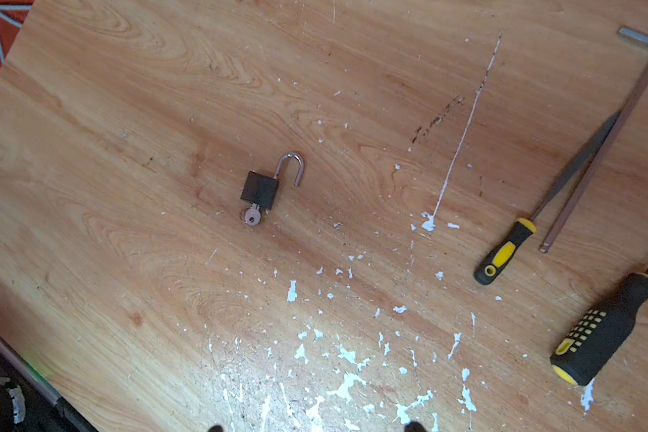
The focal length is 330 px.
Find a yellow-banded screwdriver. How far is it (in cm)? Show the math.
Location: (497, 259)
Opposite edges: (478, 281), (618, 115)
Apparent size = √((618 - 478)² + (281 - 115)²) = 217 px
Real size ≈ 17.5 cm
Depth = focal length × real size / apparent size = 330 × 17.5 / 217 = 26.6 cm
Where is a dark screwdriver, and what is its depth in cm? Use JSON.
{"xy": [600, 333], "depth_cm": 24.5}
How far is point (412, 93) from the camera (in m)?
0.317
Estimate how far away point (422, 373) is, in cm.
29.3
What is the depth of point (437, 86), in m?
0.313
